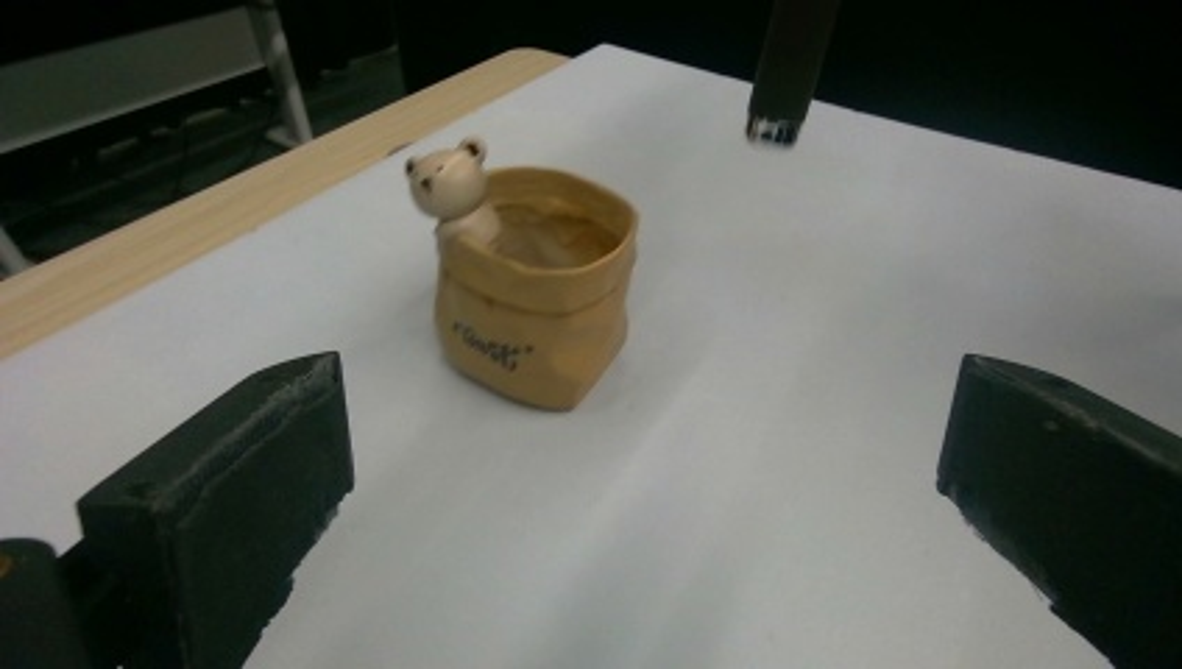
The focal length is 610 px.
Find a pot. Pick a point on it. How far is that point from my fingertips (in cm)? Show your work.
Where the fingertips would meet: at (642, 374), depth ~ 11.4 cm
Pot: at (539, 285), depth ~ 21.3 cm
Ahead = object depth - fingertip depth = 21.3 - 11.4 = 9.9 cm
Right of the fingertips ~ -2.8 cm
Down from the fingertips ~ -2.5 cm
Straight-line distance = sqrt(ahead**2 + right**2 + down**2) = sqrt(9.9**2 + (-2.8)**2 + (-2.5)**2) = 10.6 cm
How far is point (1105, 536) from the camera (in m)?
0.065
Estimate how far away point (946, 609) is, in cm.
21.2
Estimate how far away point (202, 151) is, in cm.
173.7
